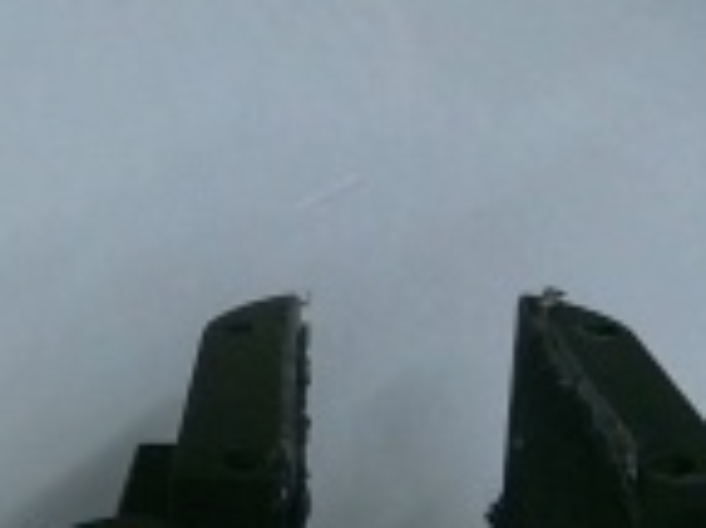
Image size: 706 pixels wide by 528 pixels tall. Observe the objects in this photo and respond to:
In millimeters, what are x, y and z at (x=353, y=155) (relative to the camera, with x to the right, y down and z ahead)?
(0, -17, 170)

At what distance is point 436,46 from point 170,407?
3.06 inches

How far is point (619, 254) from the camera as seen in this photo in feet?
0.541

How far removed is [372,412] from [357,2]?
0.076 meters

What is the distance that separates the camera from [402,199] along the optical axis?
16.7cm

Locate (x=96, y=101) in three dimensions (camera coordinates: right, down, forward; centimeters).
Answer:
(-4.1, -2.6, 17.1)

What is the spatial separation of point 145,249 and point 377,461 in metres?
0.047

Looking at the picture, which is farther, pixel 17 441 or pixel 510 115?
pixel 510 115

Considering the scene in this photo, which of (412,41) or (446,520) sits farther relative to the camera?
(412,41)

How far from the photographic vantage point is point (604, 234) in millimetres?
167

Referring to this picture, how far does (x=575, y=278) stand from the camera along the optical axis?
0.163m

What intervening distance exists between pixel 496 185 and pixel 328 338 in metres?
0.038

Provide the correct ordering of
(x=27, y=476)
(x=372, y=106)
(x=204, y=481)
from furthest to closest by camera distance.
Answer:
(x=372, y=106) > (x=27, y=476) > (x=204, y=481)

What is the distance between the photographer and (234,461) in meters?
0.076

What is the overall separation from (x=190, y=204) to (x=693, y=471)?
4.07 inches

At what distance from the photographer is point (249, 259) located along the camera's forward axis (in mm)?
159

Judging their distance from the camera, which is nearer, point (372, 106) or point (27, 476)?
point (27, 476)

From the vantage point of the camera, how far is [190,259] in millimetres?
158

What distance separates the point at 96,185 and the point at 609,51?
89mm

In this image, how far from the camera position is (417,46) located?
0.182 meters

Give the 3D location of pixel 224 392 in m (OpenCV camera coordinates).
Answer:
(-0.010, 0.010, 0.084)

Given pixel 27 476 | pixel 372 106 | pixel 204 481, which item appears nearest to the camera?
pixel 204 481

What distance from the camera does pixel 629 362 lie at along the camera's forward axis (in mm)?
90
